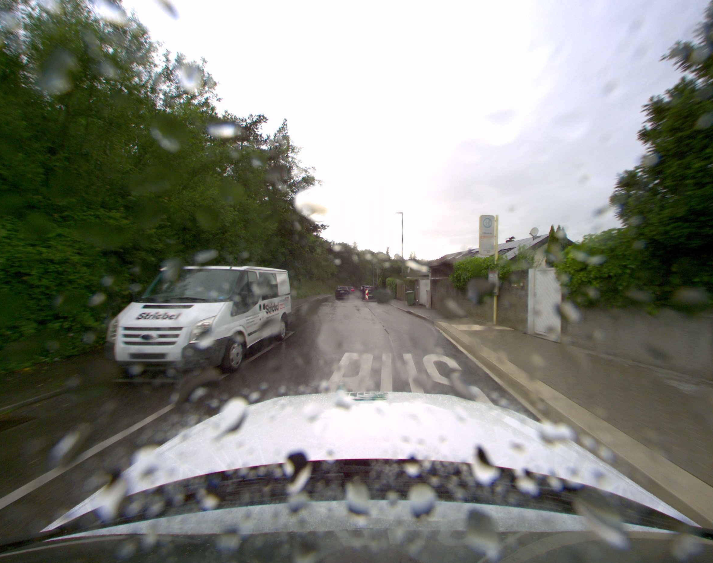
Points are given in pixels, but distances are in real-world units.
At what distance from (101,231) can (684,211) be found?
407 inches

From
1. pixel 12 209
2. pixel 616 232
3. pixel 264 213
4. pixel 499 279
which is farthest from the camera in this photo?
pixel 264 213

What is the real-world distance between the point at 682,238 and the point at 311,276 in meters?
43.2

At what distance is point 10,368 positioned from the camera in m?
4.97

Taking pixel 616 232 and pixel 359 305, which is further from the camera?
pixel 359 305

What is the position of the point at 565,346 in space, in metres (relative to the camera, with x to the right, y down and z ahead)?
(4.55, 1.40, 6.32)

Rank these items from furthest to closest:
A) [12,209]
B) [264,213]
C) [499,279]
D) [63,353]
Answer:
[264,213]
[499,279]
[12,209]
[63,353]

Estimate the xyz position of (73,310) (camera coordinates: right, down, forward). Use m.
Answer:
(-5.90, 0.61, 6.20)

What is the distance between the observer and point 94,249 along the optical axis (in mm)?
6579

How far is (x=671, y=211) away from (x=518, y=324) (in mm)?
5511

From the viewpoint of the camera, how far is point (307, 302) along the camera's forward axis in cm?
2604

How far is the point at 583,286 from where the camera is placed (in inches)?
233

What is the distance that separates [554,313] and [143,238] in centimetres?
1043

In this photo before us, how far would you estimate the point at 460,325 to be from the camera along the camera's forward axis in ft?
31.3

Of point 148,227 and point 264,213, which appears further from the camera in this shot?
point 264,213

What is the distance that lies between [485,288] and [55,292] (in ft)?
39.0

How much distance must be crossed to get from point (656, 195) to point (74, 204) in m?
11.2

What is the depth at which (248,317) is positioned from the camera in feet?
18.9

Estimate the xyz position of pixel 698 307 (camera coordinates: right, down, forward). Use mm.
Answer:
(5012, 375, 4216)

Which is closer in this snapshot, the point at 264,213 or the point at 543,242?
the point at 264,213

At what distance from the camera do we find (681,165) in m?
3.59

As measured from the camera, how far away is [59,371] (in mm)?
5673

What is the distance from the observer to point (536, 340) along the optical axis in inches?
279
